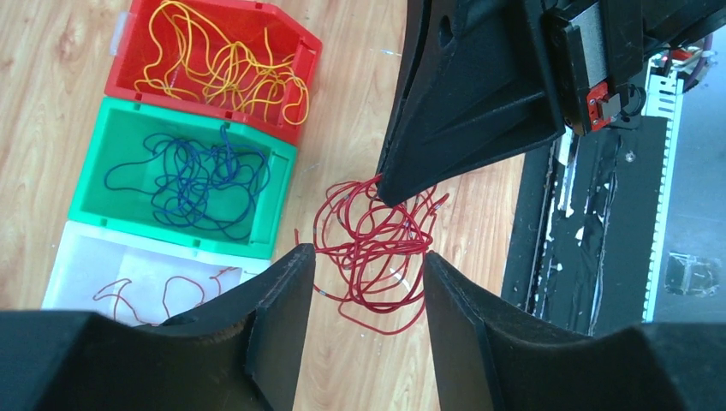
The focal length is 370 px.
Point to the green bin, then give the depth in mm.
180,235, 333 millimetres

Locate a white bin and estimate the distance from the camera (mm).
74,257, 339 millimetres

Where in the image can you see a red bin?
283,128

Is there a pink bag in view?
No

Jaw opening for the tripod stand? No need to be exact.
I don't see the tripod stand anywhere in the frame.

